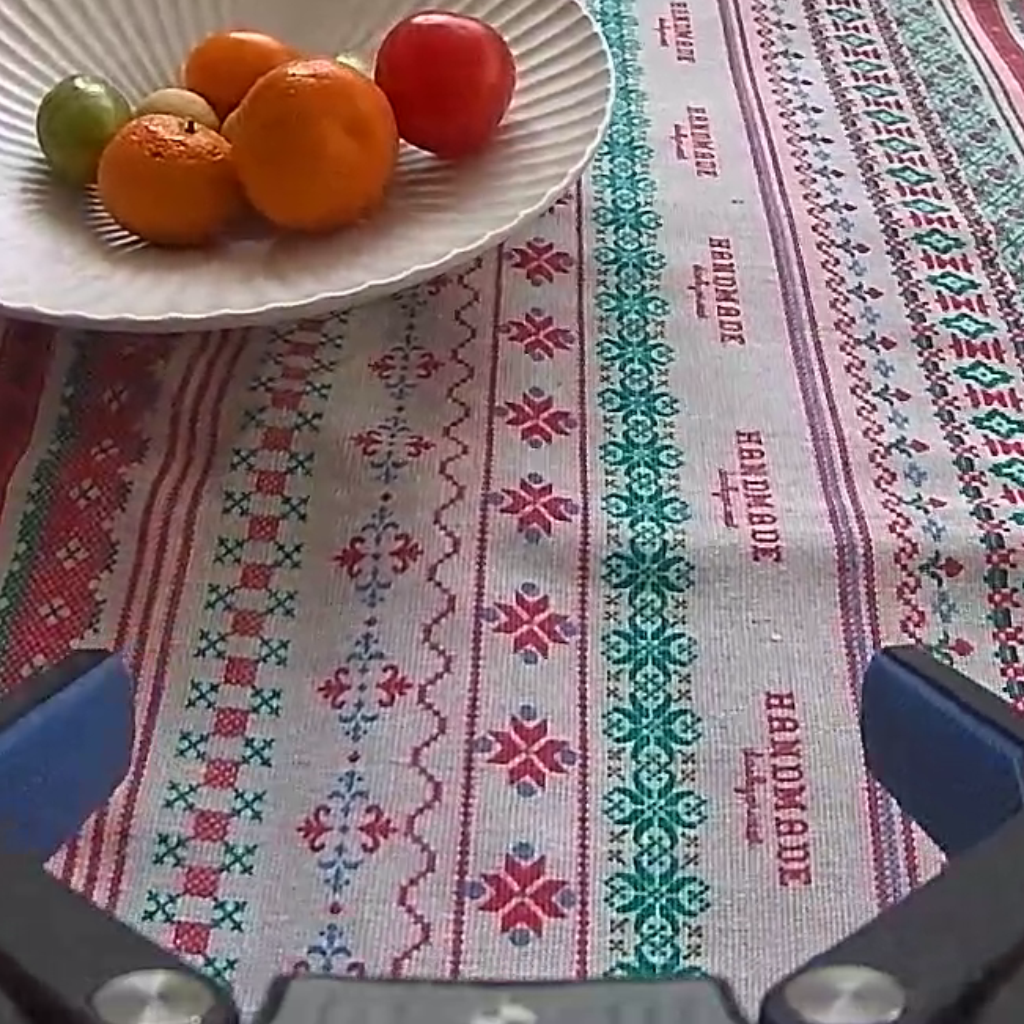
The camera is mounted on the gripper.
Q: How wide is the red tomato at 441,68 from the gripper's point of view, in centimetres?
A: 3.7 cm.
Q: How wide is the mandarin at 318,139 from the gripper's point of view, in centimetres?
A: 4.0 cm.
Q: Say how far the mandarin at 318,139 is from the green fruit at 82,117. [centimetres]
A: 7.4 cm.
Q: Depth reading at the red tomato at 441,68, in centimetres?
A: 28.8 cm.
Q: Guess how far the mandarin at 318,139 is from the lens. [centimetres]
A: 26.6 cm.
